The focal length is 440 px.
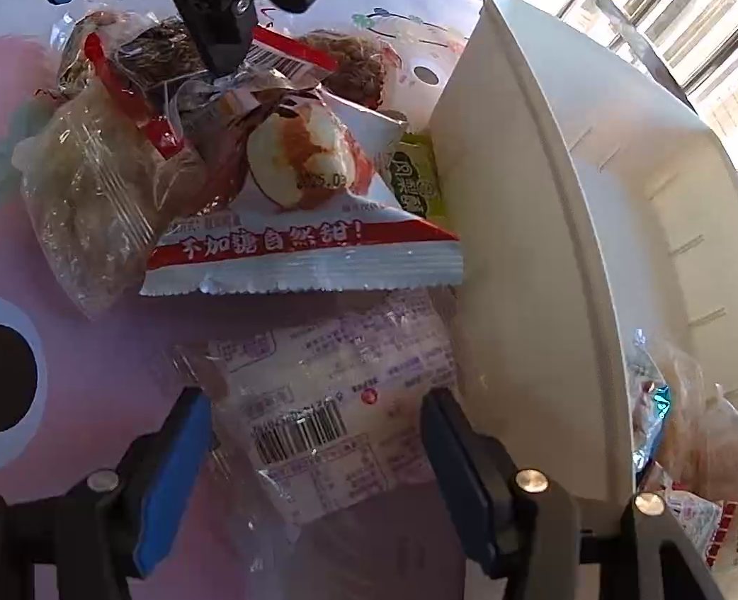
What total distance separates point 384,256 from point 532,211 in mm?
57

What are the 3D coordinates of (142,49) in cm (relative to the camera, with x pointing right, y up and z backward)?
(-8.0, 9.2, -12.3)

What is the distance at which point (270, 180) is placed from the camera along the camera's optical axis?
11.4 cm

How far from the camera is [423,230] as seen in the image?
118 millimetres

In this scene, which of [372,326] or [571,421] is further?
[372,326]

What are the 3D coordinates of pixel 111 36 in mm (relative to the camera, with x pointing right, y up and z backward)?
(-111, 117, -140)

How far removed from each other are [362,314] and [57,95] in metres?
0.17

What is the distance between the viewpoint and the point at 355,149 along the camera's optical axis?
0.12 m

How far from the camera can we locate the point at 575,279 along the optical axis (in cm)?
11.5

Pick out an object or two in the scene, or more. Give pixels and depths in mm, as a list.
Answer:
- flat pale barcode packet (335, 397): 121 mm

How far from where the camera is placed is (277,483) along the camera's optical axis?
11.6 cm

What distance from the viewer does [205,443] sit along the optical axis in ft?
0.34

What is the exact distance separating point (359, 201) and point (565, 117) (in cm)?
20.4

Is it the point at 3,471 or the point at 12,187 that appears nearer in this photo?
the point at 3,471

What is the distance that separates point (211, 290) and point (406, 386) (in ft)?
0.21

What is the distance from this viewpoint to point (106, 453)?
0.12m

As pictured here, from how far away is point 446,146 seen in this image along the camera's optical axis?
202 millimetres

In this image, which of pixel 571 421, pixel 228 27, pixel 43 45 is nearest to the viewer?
pixel 228 27
